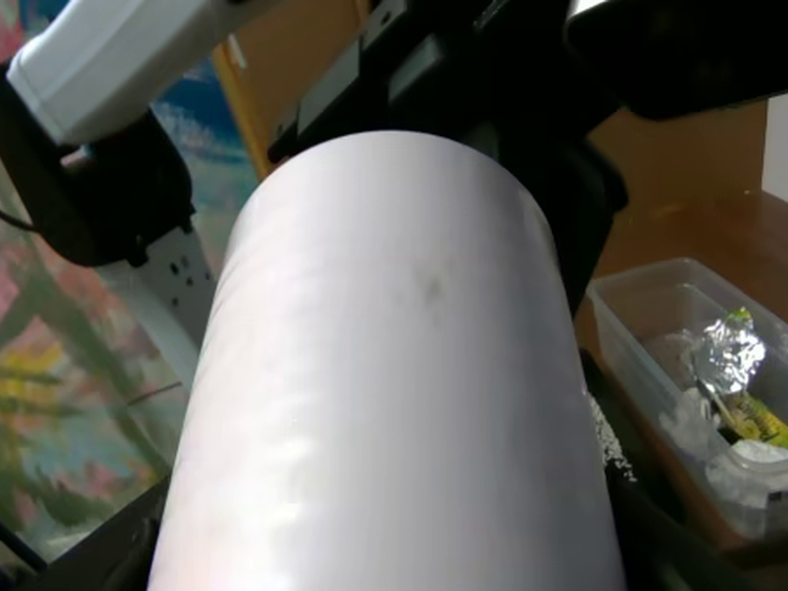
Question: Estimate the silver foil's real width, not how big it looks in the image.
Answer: 74 millimeters

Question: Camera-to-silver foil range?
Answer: 565 millimeters

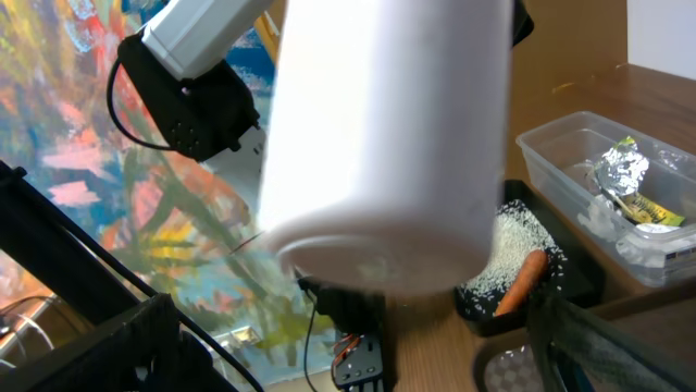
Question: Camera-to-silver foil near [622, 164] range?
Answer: 520 millimeters

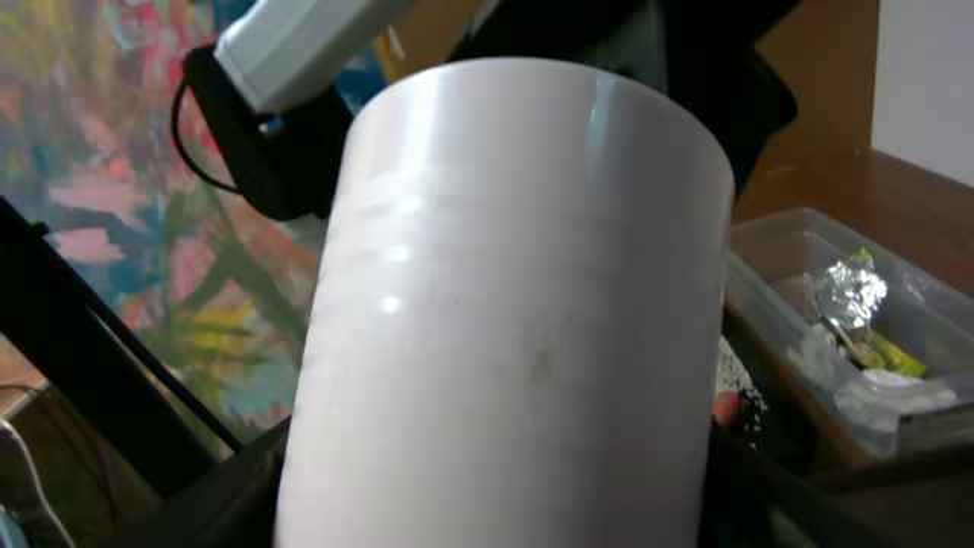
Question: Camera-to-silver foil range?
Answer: 536 millimeters

